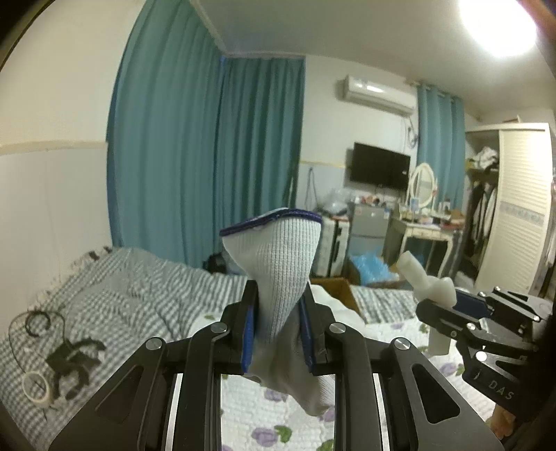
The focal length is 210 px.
The spot at pixel (389, 107) appears at a camera distance of 6.2 feet.
The image puts the spot at pixel (230, 77) at a depth of 6.3 feet.
The camera's distance to the spot at pixel (272, 137) comes out to 7.0 feet.
The spot at pixel (214, 90) has a depth from the camera of 5.9 feet.
Along the camera's viewing axis, the spot at pixel (335, 96) is 6.4 feet out.
